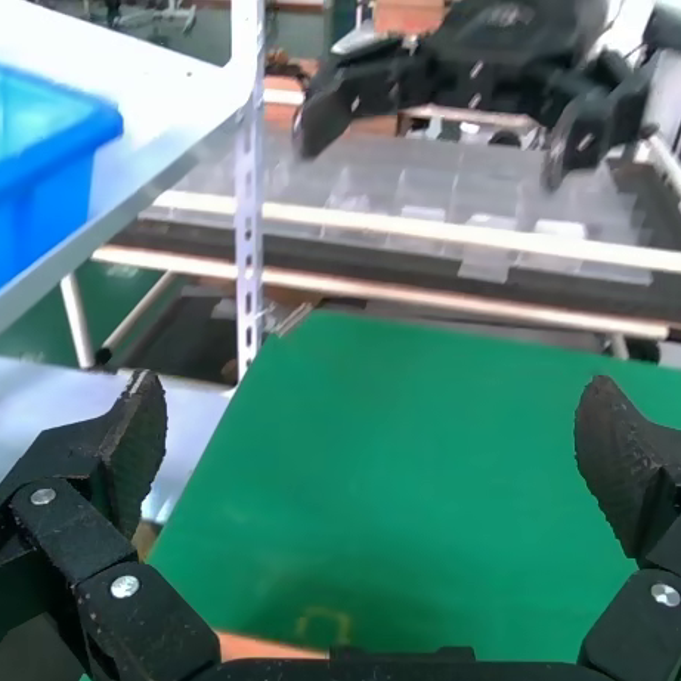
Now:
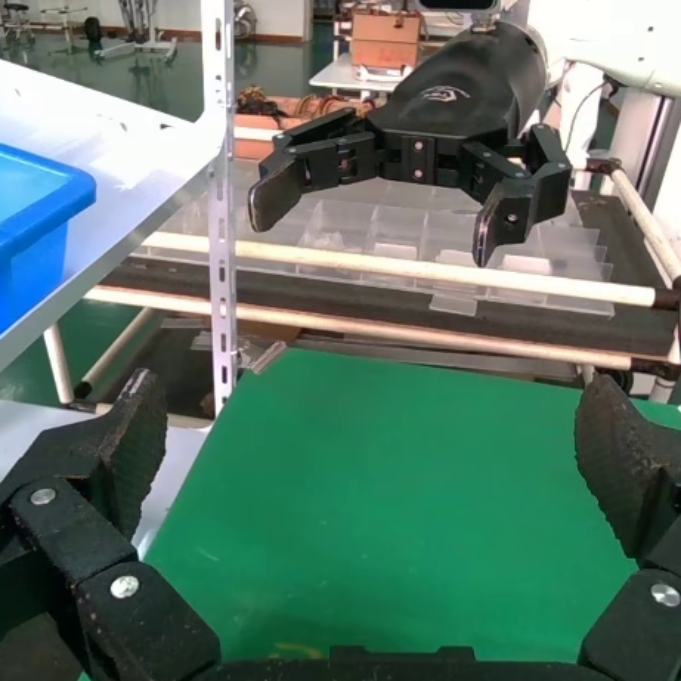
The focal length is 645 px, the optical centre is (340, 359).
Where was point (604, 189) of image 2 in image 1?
[639, 156]
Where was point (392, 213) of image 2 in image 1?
[420, 176]
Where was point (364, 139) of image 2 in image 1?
[415, 65]
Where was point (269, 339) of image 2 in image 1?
[294, 302]
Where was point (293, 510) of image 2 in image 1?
[320, 474]
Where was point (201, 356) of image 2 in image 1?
[222, 324]
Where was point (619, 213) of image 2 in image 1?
[654, 179]
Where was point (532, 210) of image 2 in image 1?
[608, 132]
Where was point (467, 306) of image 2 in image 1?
[497, 272]
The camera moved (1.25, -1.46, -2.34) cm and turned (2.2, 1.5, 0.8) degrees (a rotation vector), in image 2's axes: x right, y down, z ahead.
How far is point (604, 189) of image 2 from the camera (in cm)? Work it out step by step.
In image 1: (639, 156)
Lens distortion: small
With the camera's turn undone = (639, 156) rotated by (-2.2, -1.5, -0.8) degrees = (613, 181)
Shift in x = 613 − 604 = 9 px, too small to triangulate
Depth by eye ≈ 146.5 cm
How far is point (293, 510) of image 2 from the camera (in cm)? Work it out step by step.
In image 1: (320, 474)
Lens distortion: small
With the camera's turn undone = (320, 474) rotated by (-2.2, -1.5, -0.8) degrees = (305, 500)
Shift in x = 305 − 293 = 12 px
Pixels from centre = 305 − 340 = -35 px
Depth = (focal length × move right − pixels from centre × move ahead) ÷ shift = (645 × 1.25 − (-35) × (-2.34)) ÷ 12 = (806.25 − 81.9) ÷ 12 = 724.35 ÷ 12 = 60.4 cm
